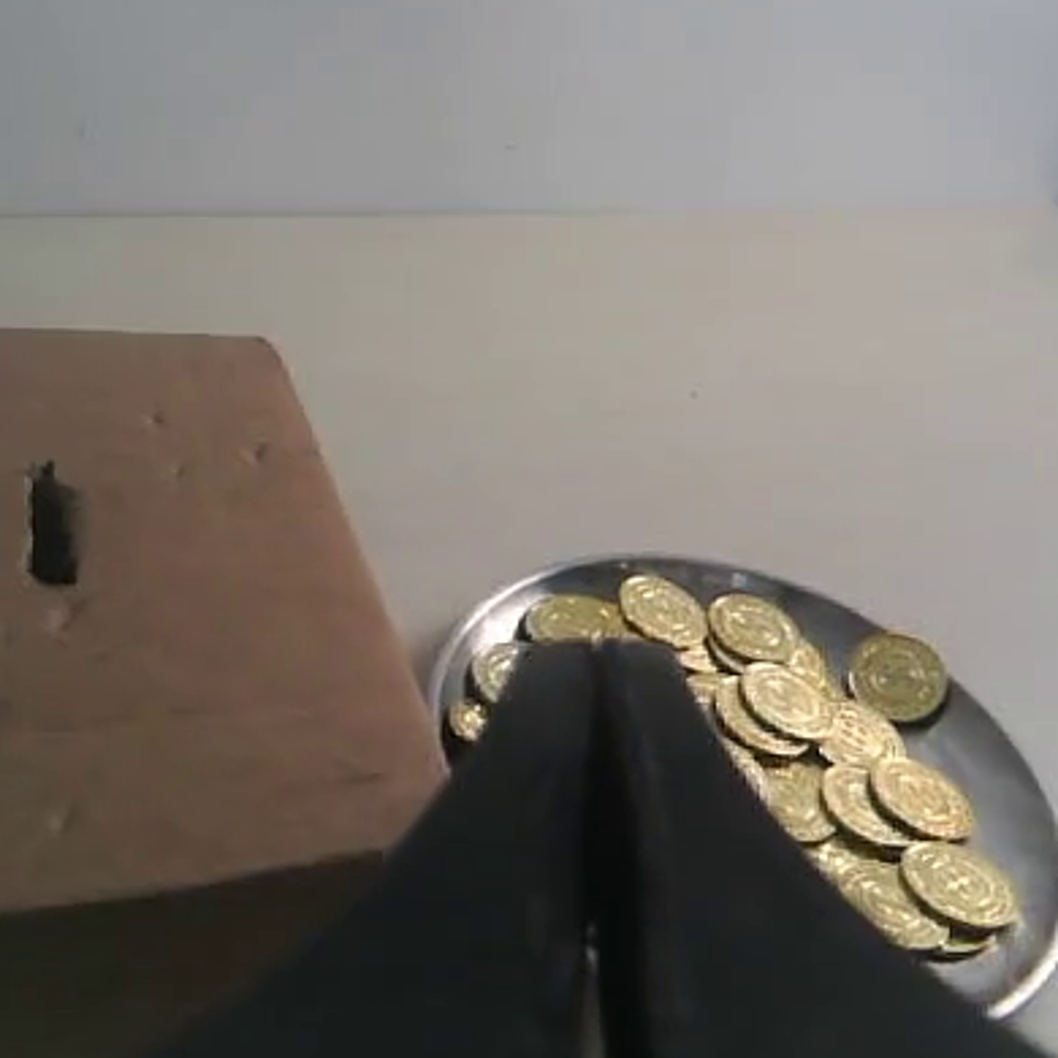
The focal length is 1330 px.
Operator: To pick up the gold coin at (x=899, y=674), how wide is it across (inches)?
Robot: 1.3 inches
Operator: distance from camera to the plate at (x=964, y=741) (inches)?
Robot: 18.2 inches
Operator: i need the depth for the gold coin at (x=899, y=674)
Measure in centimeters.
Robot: 47.9 centimeters
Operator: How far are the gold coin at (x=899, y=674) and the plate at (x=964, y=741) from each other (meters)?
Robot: 0.032 meters
